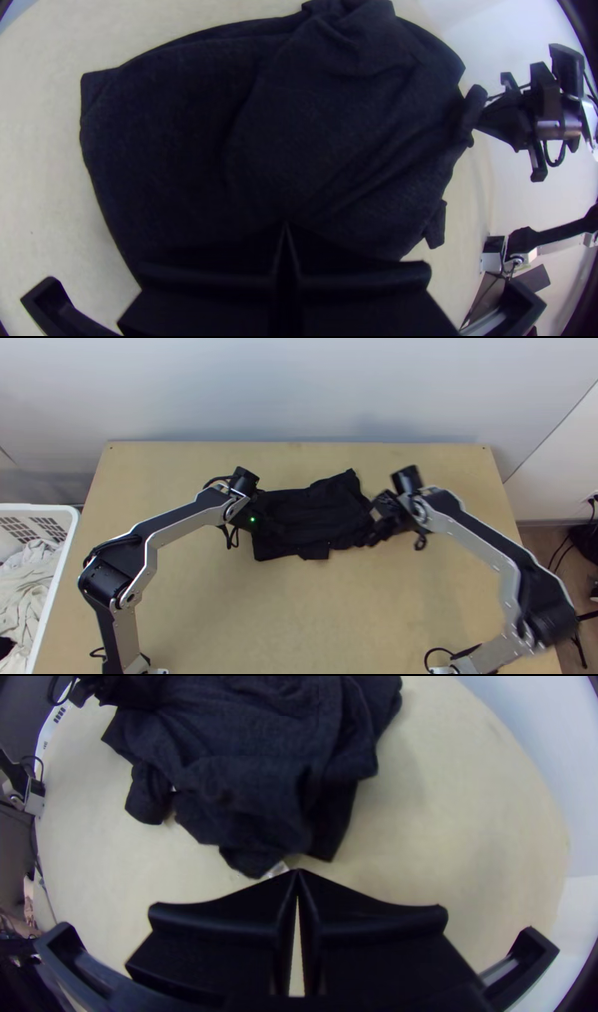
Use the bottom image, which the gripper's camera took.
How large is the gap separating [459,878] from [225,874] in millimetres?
204

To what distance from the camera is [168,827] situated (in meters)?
0.172

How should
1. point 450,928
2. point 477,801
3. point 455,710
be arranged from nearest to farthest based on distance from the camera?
point 450,928, point 477,801, point 455,710

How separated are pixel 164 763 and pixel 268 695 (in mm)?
114

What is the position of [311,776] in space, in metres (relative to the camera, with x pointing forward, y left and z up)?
(0.142, -0.008, 0.028)

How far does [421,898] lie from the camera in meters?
0.148

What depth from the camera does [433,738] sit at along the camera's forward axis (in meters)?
0.176

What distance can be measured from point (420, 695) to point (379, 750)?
10.8 centimetres

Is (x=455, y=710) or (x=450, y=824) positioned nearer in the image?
(x=450, y=824)

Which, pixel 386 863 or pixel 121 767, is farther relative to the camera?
pixel 121 767

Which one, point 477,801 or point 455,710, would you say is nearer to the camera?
point 477,801

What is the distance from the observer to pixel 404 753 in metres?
0.174

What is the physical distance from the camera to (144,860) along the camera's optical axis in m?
0.167

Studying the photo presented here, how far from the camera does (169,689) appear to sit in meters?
0.188

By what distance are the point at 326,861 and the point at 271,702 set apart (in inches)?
5.65

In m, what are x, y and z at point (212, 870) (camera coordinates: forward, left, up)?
(0.162, 0.072, -0.043)

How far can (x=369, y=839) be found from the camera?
161 millimetres

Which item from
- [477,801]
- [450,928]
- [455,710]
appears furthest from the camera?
[455,710]

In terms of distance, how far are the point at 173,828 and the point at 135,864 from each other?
0.207 ft

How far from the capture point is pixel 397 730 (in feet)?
0.588

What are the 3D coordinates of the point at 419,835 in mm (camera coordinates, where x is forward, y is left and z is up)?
(159, -100, -14)

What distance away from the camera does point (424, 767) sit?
170 mm

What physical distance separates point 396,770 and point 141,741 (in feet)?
0.845
